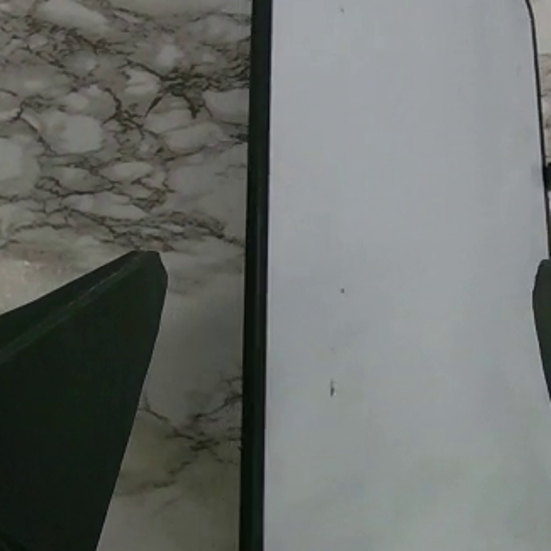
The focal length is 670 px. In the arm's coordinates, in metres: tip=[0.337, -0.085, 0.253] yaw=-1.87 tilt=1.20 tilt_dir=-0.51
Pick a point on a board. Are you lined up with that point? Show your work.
Board: at (399, 204)
Where the gripper would land, going straight down: (252, 302)
Offset right in the image ≈ 0.076 m
Offset up in the image ≈ 0.050 m
Image right, in the arm's axes = (cos(yaw), sin(yaw)) = (cos(-1.87), sin(-1.87)) = (-0.295, -0.956)
Image up, in the arm's axes = (-sin(yaw), cos(yaw)) = (0.956, -0.295)
Move = offset right · image right + offset up · image up = 0.076 · (-0.295, -0.956) + 0.050 · (0.956, -0.295) = (0.025, -0.087) m
Target = tip + move = (0.337, -0.085) + (0.025, -0.087) = (0.362, -0.172) m
Distance to move = √(0.025² + (-0.087)²) = 0.091 m
Lined up (within 0.02 m)? 0.091 ≥ 0.02, so no
